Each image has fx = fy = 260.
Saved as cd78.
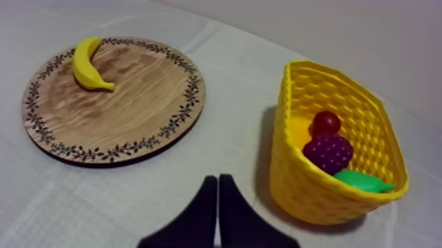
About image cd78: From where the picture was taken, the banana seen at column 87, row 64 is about fourteen inches away.
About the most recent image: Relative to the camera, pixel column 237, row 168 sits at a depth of thirteen inches.
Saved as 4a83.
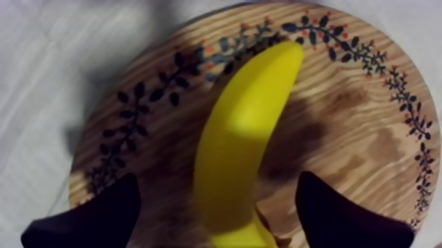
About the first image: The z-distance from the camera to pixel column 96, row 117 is thirteen inches.
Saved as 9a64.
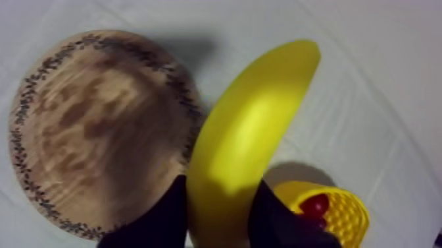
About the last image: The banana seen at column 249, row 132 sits four inches from the camera.
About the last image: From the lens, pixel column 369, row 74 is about eighteen inches away.
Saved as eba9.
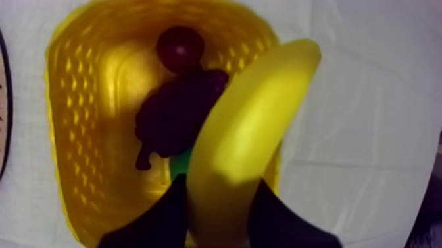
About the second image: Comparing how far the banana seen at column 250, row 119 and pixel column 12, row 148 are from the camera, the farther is pixel column 12, row 148.
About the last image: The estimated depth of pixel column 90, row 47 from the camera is seven inches.
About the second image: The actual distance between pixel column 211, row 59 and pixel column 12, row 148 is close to six inches.
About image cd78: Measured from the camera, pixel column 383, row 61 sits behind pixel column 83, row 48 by seven inches.
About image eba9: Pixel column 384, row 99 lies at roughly fifteen inches from the camera.
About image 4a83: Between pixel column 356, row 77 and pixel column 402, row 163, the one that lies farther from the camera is pixel column 402, row 163.
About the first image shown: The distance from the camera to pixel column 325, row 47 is twenty-three inches.
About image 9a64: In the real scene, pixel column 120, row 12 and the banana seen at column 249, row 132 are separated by thirteen inches, point to point.
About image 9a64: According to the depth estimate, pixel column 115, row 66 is thirteen inches from the camera.
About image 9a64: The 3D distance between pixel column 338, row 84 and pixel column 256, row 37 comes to seven inches.
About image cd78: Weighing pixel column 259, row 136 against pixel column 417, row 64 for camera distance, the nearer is pixel column 259, row 136.
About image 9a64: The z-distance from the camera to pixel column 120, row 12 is thirteen inches.
